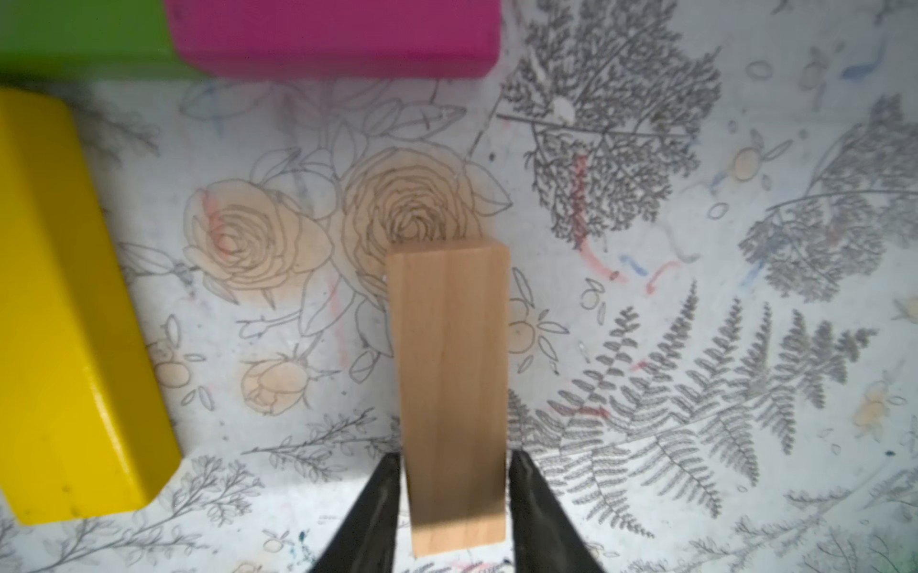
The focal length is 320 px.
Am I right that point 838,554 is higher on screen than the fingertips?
no

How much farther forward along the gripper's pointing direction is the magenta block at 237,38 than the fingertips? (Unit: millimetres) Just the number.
7

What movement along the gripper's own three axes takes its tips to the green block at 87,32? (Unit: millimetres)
left by 63; up by 99; forward by 4

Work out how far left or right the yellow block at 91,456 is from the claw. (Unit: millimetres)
left by 88

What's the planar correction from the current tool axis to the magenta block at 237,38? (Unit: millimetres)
left by 40; up by 99

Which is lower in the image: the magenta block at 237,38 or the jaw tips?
the jaw tips

